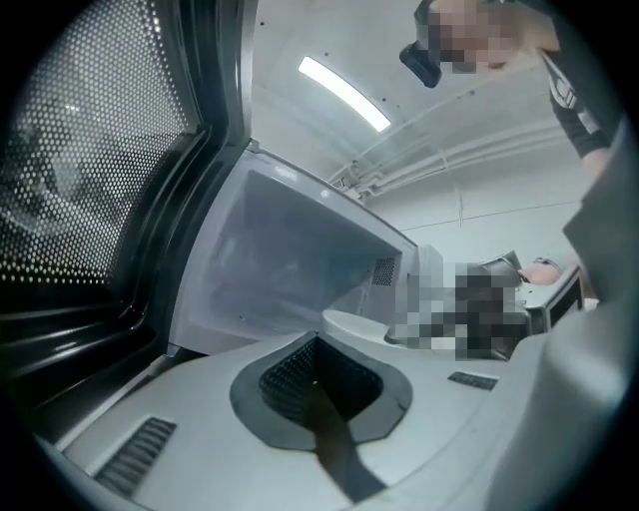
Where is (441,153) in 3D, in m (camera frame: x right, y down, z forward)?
(1.506, -1.279, 1.343)

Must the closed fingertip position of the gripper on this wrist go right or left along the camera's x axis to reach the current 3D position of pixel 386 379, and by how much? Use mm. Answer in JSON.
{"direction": "right", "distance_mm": 19}

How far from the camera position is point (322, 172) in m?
3.16

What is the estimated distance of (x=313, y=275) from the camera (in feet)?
1.54

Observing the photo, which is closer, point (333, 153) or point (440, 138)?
point (440, 138)

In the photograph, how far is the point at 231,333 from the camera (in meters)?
0.14

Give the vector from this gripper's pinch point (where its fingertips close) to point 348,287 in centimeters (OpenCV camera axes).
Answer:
(6.3, 2.4, 25.2)

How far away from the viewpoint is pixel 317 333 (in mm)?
98

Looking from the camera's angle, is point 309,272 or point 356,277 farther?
point 309,272

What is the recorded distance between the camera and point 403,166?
7.729 ft

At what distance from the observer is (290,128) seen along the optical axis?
2.28 metres

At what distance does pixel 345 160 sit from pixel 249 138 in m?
3.19

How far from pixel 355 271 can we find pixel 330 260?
135mm

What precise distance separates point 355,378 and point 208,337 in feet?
0.47

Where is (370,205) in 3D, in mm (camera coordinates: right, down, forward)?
(1109, -1117, 3091)

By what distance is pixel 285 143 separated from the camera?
2626 mm

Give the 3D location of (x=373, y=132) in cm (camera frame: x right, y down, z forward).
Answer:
(89.4, -205.9, 200.3)

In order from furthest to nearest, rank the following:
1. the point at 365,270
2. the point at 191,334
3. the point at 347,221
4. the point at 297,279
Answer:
the point at 297,279 > the point at 365,270 > the point at 347,221 > the point at 191,334

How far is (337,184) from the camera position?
2.88 m

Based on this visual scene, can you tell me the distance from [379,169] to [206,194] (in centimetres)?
306.5

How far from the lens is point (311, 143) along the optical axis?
2.52 metres

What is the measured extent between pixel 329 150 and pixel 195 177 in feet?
10.51

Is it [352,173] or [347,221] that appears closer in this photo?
[347,221]

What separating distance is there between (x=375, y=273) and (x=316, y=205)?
0.638ft

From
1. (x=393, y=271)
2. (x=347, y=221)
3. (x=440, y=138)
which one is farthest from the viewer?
(x=440, y=138)

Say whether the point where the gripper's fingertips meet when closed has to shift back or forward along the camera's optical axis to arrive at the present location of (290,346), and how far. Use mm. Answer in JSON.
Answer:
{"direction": "back", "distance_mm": 30}

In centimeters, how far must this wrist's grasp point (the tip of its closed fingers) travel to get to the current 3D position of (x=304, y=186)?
16.0
